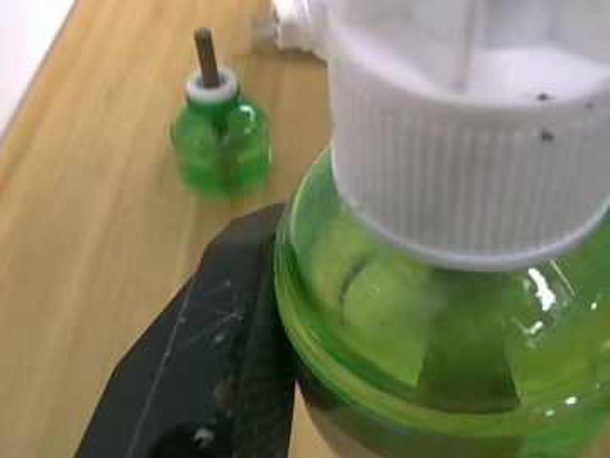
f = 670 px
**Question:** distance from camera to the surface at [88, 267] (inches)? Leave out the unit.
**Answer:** 11.5

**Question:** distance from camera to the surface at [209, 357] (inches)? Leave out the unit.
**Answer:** 2.5

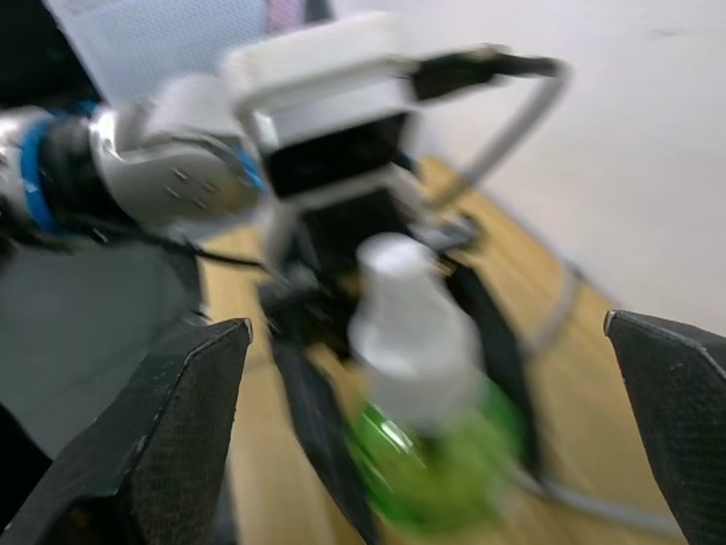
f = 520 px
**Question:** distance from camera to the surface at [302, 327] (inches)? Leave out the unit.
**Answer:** 7.1

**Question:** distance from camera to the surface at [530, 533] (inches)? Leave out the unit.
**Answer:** 11.7

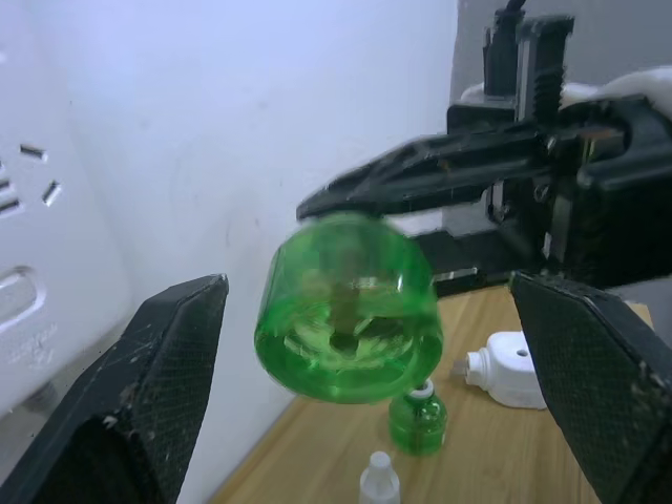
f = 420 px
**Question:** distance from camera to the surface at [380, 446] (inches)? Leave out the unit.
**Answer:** 12.8

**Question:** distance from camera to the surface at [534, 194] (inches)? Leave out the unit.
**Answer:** 4.8

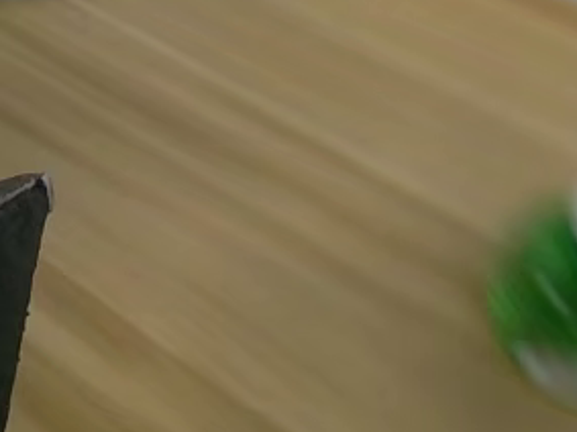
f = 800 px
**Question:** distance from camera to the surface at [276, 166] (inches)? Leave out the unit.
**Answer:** 9.8

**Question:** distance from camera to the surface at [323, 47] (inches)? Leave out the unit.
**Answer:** 10.7

